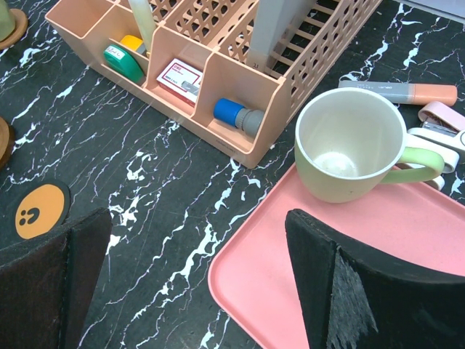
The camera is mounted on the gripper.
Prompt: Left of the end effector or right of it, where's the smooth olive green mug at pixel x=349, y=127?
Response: right

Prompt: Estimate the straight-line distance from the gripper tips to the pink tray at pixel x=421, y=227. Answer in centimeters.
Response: 26.0 cm

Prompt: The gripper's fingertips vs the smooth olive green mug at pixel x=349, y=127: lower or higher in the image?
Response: lower

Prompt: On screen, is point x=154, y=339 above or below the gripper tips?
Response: below

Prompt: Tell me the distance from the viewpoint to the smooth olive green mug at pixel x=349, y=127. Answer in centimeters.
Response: 29.5 cm

